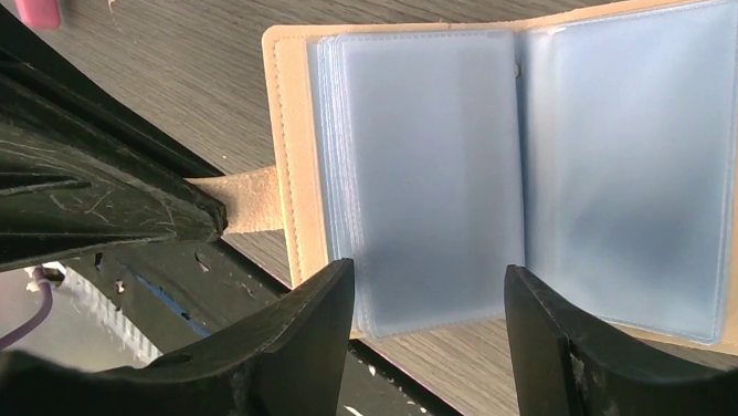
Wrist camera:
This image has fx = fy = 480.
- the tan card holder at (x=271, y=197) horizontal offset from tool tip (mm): left 47
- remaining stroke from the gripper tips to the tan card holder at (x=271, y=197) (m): 0.017
